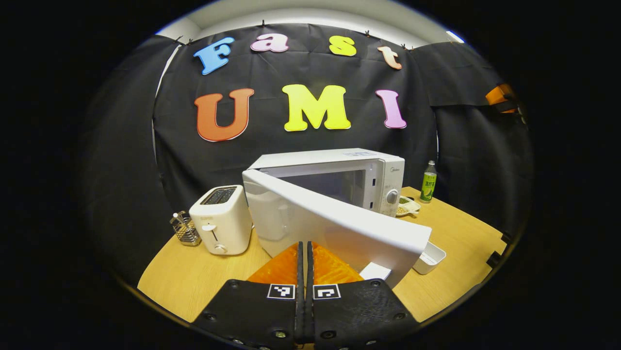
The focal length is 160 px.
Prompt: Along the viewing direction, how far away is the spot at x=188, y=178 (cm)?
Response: Estimated at 59.7 centimeters.

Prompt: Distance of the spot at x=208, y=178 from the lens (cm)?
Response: Maybe 63.0 centimeters.

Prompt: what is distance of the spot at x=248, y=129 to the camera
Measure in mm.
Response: 654 millimeters from the camera.

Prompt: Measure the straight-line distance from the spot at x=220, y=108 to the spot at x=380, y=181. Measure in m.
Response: About 0.755 meters apart.

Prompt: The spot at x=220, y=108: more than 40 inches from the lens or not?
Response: no

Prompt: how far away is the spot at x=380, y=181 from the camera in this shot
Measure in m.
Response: It's 0.374 meters away.

